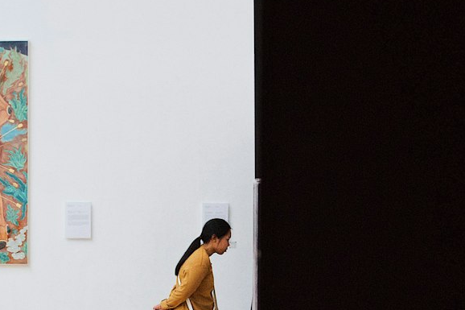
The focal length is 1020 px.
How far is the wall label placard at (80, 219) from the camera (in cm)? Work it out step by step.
Edges: (78, 201), (78, 240)
Real span ≈ 33.3 cm
Apparent span = 240 − 201 = 39 px
Distance = focal length × real span / apparent span = 1020 × 33.3 / 39 = 870.9 cm
